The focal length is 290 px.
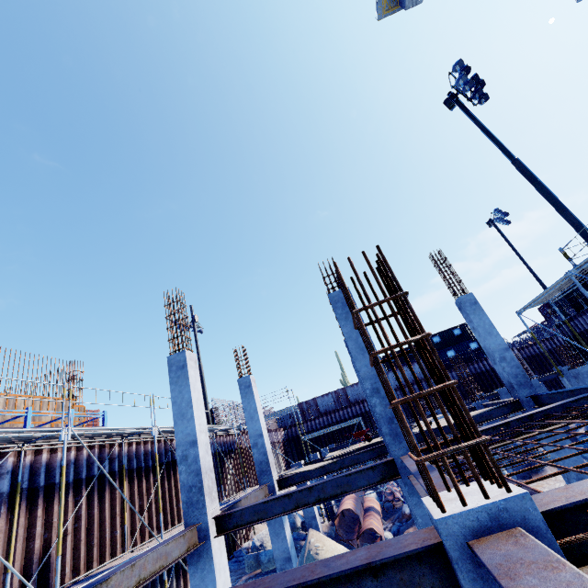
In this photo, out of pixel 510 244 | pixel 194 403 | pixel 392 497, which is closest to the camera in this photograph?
pixel 194 403

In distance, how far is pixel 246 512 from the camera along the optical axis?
6.79 m

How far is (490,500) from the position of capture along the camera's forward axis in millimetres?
1901

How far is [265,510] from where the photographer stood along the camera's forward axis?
6711mm

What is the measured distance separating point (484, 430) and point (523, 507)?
18.0ft

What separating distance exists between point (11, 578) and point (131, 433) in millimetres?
4826

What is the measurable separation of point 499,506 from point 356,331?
572 cm

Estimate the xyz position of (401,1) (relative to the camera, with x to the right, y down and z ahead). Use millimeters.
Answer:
(15029, -41088, 41281)

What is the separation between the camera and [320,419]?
3447 centimetres

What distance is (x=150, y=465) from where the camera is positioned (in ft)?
44.2

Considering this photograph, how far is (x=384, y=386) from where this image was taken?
8.55 feet

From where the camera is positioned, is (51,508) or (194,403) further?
(51,508)

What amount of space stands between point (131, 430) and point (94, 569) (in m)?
4.07

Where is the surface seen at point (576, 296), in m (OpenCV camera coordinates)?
(23.18, 0.19, 24.12)

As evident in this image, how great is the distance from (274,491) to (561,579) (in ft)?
38.3

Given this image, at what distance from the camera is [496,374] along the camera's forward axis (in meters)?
32.0

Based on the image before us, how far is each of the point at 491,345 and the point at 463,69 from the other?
13.8 metres

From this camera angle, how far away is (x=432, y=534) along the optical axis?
82.2 inches

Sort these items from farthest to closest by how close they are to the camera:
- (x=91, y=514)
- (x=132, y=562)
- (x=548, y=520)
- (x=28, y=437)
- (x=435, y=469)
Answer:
(x=91, y=514)
(x=28, y=437)
(x=132, y=562)
(x=435, y=469)
(x=548, y=520)

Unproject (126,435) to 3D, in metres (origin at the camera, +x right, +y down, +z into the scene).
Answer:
(-6.92, 5.82, 12.13)

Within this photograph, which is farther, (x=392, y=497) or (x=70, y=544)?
(x=392, y=497)

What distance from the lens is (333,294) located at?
8.09m

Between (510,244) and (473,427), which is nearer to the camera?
(473,427)
